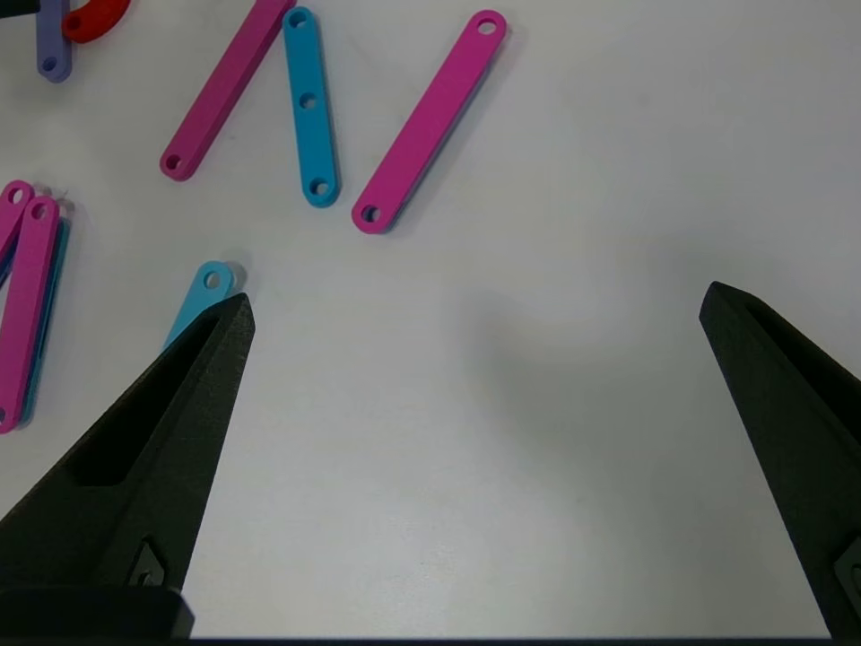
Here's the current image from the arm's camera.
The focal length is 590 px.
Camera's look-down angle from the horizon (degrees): 74
